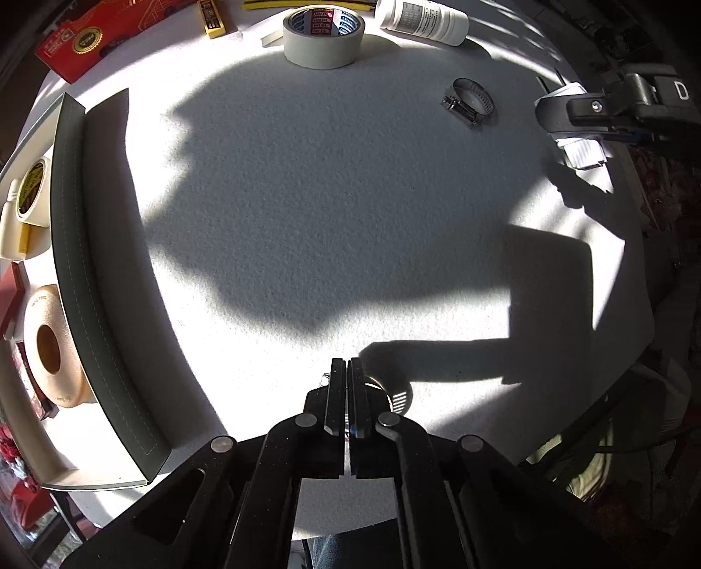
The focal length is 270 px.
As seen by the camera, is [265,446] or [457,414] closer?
[265,446]

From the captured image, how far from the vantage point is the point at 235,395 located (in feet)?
0.394

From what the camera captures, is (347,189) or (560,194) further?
(560,194)

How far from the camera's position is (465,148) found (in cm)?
13.3

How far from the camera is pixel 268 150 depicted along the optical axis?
0.386 feet

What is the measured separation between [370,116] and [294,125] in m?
0.042

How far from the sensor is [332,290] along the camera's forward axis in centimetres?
12.5

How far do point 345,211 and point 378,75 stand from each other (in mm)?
99

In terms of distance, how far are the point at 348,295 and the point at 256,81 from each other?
13.8 cm

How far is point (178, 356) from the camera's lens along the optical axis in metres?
0.115

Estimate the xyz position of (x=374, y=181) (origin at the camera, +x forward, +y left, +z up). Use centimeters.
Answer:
(12.6, -1.5, 5.8)

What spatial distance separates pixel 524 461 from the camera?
0.501 ft

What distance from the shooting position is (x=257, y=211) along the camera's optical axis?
0.119m

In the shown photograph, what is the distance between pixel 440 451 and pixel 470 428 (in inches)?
3.82

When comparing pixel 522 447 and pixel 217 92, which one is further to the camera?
pixel 522 447

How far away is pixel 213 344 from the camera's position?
0.386 ft

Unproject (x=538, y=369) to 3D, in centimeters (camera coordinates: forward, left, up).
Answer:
(14.9, -13.7, -5.0)

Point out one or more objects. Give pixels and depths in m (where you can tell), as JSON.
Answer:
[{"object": "metal hose clamp", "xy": [386, 389]}, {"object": "dark green tray", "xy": [88, 280]}, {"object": "white felt table", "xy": [350, 197], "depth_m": 0.125}]
